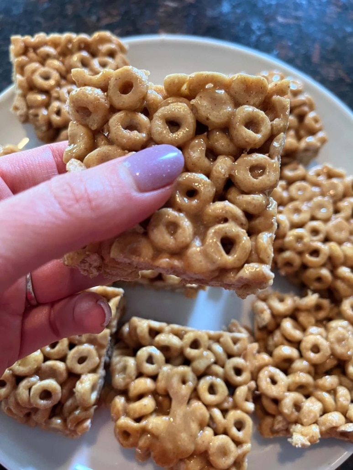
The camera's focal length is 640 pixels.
- Depth comparison between the surface at (x=103, y=312) and the oat cereal ring @ (x=227, y=245): which is farther?
- The surface at (x=103, y=312)
- Give an estimate of the distance between the oat cereal ring @ (x=227, y=245) and the surface at (x=223, y=272). Give it in m.
- 0.008 metres
- Does the surface at (x=237, y=130) fall at a range of less than 0.1 metres from the camera?
- Nope
- please estimate depth for the surface at (x=198, y=92)
Give it in m.
- 0.182 metres
- Check: the surface at (x=223, y=272) nearer than 0.12 metres to camera?
- Nope
- How far does the surface at (x=237, y=130) sit from the surface at (x=103, y=312)? Give it in m.
- 0.075 metres
